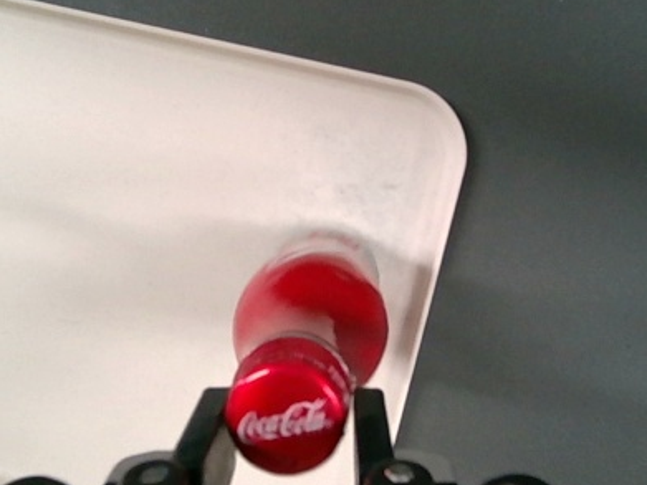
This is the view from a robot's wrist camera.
[request] Estimate the camera's range to the tray at (37, 224).
[reply] 0.340 m.
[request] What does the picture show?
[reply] A Coca-Cola bottle with a red cap sits between black gripper fingers over a white tray on a dark grey surface.
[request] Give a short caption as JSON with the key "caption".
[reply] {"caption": "Gripper at a Coca-Cola bottle over a white tray"}
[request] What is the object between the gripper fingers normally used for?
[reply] Holding a drink
